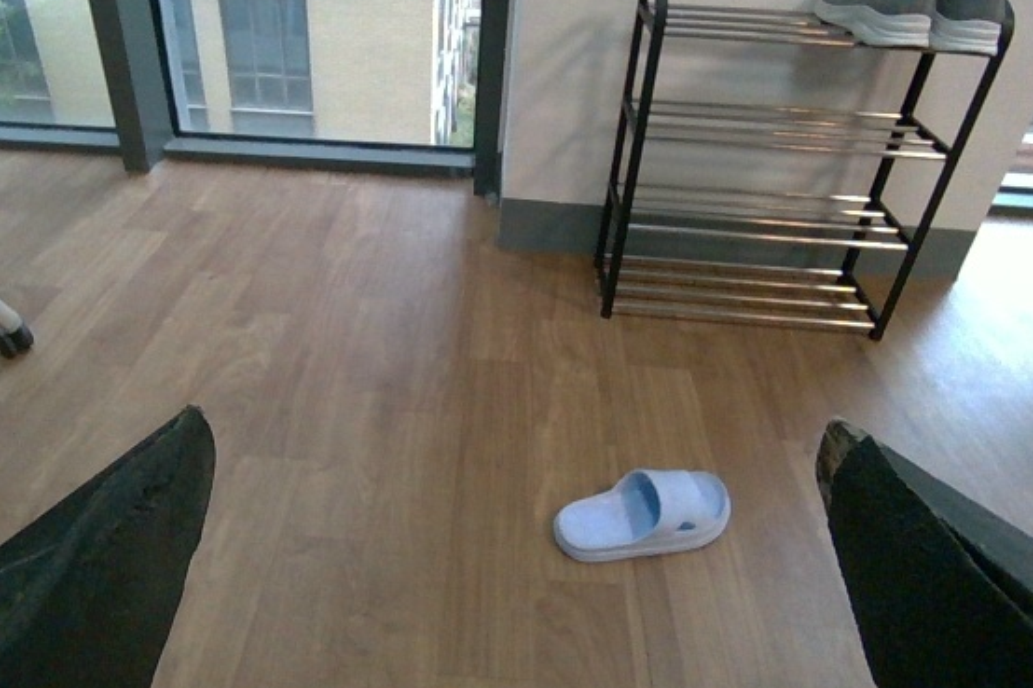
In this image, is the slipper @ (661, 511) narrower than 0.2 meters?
Yes
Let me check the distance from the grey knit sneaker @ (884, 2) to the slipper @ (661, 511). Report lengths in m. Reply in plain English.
Close to 0.709 meters.
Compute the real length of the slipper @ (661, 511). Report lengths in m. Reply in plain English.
About 0.207 meters.
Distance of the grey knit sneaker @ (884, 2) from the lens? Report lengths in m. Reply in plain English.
The depth is 0.952 meters.
